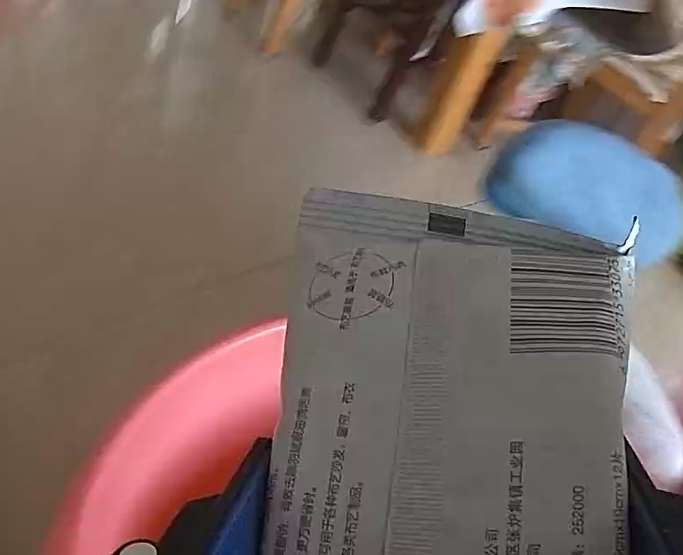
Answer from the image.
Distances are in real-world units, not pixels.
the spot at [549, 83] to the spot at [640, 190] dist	96 cm.
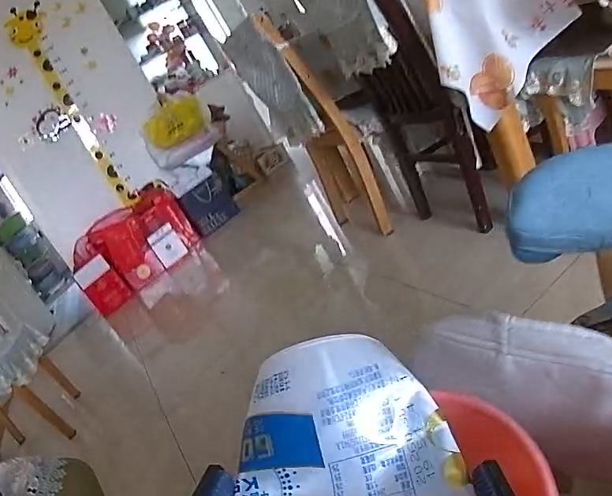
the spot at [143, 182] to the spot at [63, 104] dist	79 cm.
